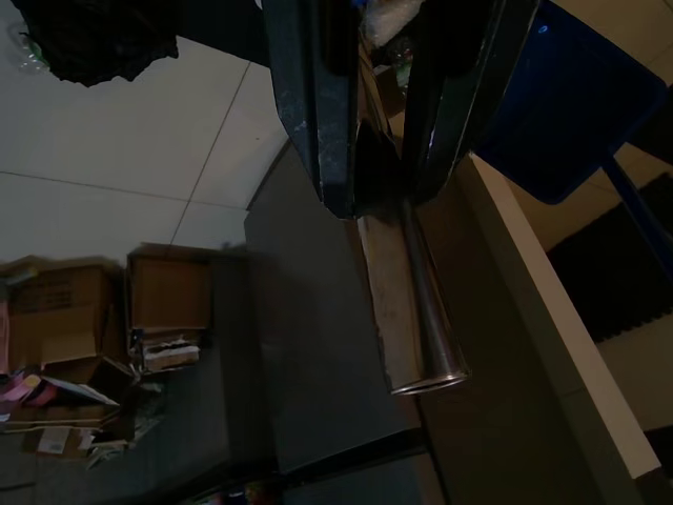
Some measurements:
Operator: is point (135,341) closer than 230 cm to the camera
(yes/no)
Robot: yes
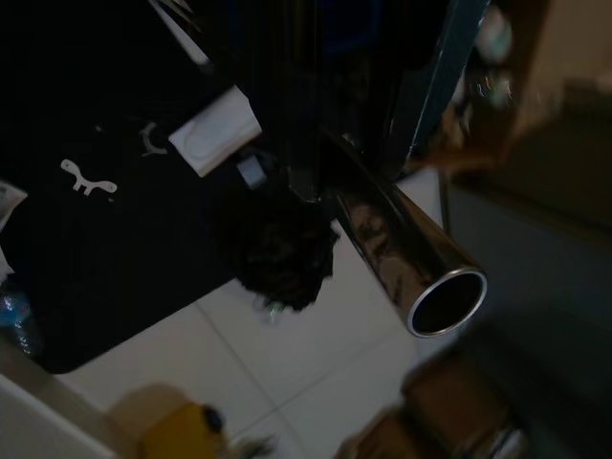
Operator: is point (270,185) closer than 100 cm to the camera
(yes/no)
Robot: yes
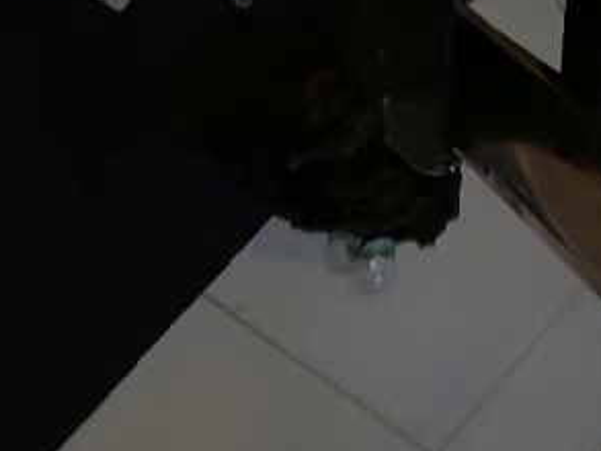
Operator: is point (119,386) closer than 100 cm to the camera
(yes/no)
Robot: yes
